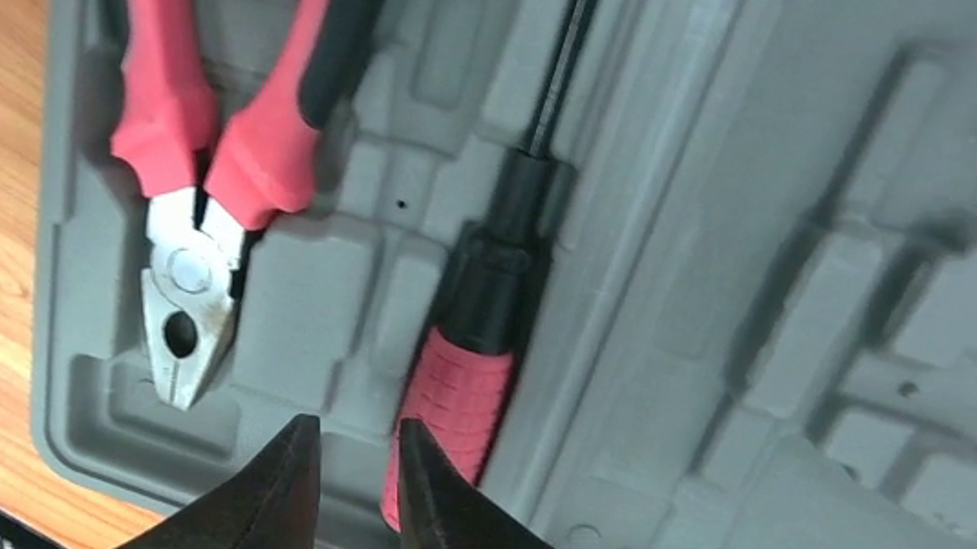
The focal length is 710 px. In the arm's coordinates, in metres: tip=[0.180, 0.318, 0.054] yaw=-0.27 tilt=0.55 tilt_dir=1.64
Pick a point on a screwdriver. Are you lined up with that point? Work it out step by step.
Screwdriver: pixel (463, 370)
Where the gripper would land: (382, 389)
Error right in the picture ≈ 0.020 m
Error up in the picture ≈ 0.011 m
Picture right, in the arm's axes = (cos(yaw), sin(yaw)) = (cos(-0.27), sin(-0.27)) = (0.964, -0.267)
Picture up, in the arm's axes = (-sin(yaw), cos(yaw)) = (0.267, 0.964)
Move = error right × picture right + error up × picture up = 0.020 × (0.964, -0.267) + 0.011 × (0.267, 0.964) = (0.022, 0.005) m
Target = tip + move = (0.180, 0.318) + (0.022, 0.005) = (0.202, 0.323) m
Distance to move = √(0.022² + 0.005²) = 0.023 m
Lined up (within 0.02 m)? 0.023 ≥ 0.02, so no
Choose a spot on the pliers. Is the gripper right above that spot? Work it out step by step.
Pliers: pixel (257, 178)
Where the gripper would land: (382, 389)
Error right in the picture ≈ -0.025 m
Error up in the picture ≈ 0.051 m
Picture right, in the arm's axes = (cos(yaw), sin(yaw)) = (cos(-0.27), sin(-0.27)) = (0.964, -0.267)
Picture up, in the arm's axes = (-sin(yaw), cos(yaw)) = (0.267, 0.964)
Move = error right × picture right + error up × picture up = -0.025 × (0.964, -0.267) + 0.051 × (0.267, 0.964) = (-0.010, 0.056) m
Target = tip + move = (0.180, 0.318) + (-0.010, 0.056) = (0.170, 0.374) m
Distance to move = √((-0.010)² + 0.056²) = 0.057 m
Lined up (within 0.02 m)? 0.057 ≥ 0.02, so no
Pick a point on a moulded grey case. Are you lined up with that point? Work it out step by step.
Moulded grey case: pixel (749, 379)
Where the gripper would land: (382, 389)
Error right in the picture ≈ 0.081 m
Error up in the picture ≈ 0.010 m
Picture right, in the arm's axes = (cos(yaw), sin(yaw)) = (cos(-0.27), sin(-0.27)) = (0.964, -0.267)
Picture up, in the arm's axes = (-sin(yaw), cos(yaw)) = (0.267, 0.964)
Move = error right × picture right + error up × picture up = 0.081 × (0.964, -0.267) + 0.010 × (0.267, 0.964) = (0.081, -0.012) m
Target = tip + move = (0.180, 0.318) + (0.081, -0.012) = (0.261, 0.306) m
Distance to move = √(0.081² + (-0.012)²) = 0.082 m
Lined up (within 0.02 m)? 0.082 ≥ 0.02, so no
